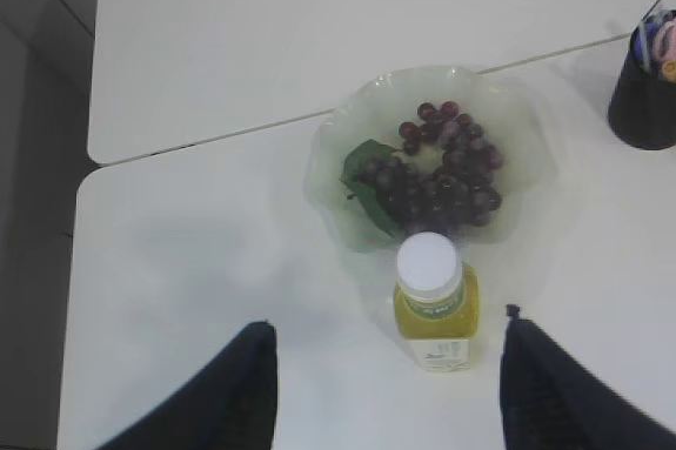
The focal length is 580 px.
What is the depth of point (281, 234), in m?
0.605
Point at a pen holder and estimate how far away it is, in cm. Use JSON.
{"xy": [654, 111], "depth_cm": 52.0}
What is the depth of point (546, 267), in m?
0.539
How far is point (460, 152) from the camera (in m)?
0.547
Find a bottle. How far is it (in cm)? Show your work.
Position in the image: (437, 310)
Edge pixels: (394, 301), (479, 301)
Apparent span = 479 - 394 = 85 px
Real span: about 5.8 cm
Depth = focal length * real span / apparent span = 580 * 5.8 / 85 = 39.6 cm
